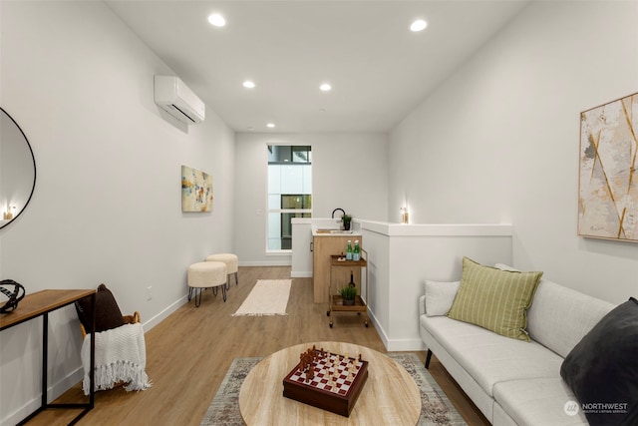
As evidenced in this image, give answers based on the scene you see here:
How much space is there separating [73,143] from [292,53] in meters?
2.18

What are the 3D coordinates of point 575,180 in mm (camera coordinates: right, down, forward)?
(1732, -222, 1905)

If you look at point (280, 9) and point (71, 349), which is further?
point (280, 9)

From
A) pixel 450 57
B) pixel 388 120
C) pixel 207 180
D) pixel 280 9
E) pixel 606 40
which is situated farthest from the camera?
pixel 388 120

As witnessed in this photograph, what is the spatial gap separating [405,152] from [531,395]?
14.5 ft

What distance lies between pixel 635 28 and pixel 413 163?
322 cm

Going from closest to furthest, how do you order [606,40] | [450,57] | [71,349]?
[606,40] → [71,349] → [450,57]

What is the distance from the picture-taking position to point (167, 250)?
3334 mm

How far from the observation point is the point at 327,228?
561cm

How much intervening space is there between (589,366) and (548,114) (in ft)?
5.86

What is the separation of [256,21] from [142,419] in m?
3.11

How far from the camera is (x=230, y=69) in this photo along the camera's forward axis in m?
3.39

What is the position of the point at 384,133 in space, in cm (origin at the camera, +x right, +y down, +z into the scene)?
(147, -179, 635)

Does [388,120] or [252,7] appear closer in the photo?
[252,7]

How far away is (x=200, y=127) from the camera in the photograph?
4270 mm

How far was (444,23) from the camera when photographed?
2.55m

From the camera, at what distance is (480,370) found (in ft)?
4.84

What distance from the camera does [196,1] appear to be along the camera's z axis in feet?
7.47

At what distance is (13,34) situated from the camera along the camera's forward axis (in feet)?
5.36

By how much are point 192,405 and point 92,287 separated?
1.24m

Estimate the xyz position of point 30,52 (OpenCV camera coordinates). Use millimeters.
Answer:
(-1772, -985, 1733)

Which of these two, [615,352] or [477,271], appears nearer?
[615,352]

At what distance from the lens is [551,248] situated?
210cm
